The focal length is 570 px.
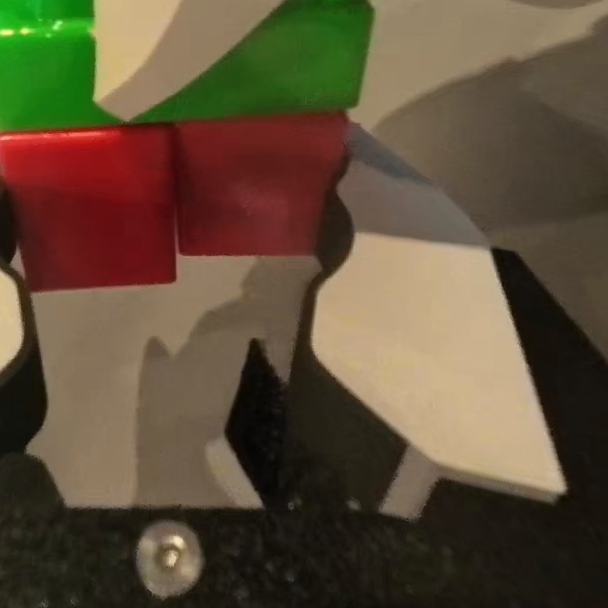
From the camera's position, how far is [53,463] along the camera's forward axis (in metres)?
0.240

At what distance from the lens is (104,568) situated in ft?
0.175

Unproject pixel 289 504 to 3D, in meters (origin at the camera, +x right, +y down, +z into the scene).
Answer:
(-0.008, 0.054, 0.190)

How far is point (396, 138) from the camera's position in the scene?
203 millimetres

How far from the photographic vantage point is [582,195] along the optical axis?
6.78 inches

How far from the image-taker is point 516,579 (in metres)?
0.065

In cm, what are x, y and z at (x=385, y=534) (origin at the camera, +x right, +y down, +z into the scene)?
(0.6, 1.9, 6.1)

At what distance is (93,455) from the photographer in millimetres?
231

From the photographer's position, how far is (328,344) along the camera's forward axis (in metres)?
0.080

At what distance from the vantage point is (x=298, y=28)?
0.082 metres

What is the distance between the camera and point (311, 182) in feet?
0.353
